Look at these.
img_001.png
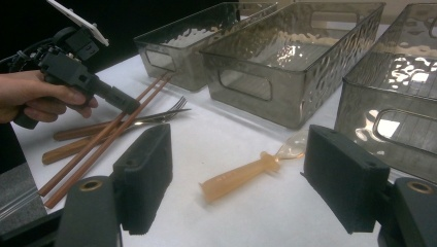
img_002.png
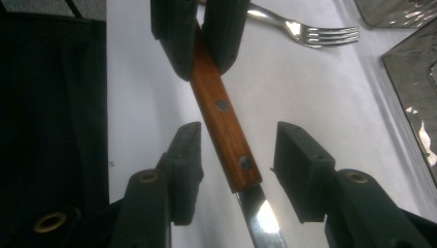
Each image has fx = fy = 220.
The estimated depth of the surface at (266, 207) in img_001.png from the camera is 20 centimetres.
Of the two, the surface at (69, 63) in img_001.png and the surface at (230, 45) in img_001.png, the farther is the surface at (230, 45) in img_001.png.
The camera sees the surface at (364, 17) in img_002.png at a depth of 23 centimetres.
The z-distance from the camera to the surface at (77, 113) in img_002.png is 18 centimetres.
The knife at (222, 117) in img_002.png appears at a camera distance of 10 centimetres.
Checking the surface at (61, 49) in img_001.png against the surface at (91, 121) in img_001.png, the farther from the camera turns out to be the surface at (91, 121) in img_001.png.
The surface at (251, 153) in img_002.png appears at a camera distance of 9 centimetres.
